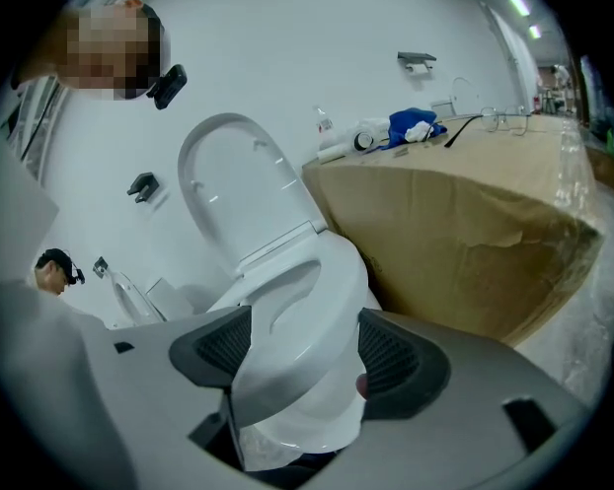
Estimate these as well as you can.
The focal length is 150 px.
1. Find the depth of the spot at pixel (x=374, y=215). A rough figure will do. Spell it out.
Nineteen centimetres
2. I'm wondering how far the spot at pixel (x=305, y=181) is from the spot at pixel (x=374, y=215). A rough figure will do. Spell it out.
Fifty-one centimetres
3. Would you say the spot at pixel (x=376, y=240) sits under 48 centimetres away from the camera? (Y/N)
Y
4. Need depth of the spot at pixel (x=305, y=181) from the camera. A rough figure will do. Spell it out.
Sixty-three centimetres
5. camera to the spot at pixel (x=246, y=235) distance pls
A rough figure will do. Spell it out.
Fifty-one centimetres
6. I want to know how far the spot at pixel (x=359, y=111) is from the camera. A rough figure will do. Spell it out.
Fifty-six centimetres
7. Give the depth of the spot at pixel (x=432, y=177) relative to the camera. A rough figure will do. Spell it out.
Eight centimetres
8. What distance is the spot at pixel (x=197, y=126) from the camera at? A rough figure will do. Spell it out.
Thirty-four centimetres
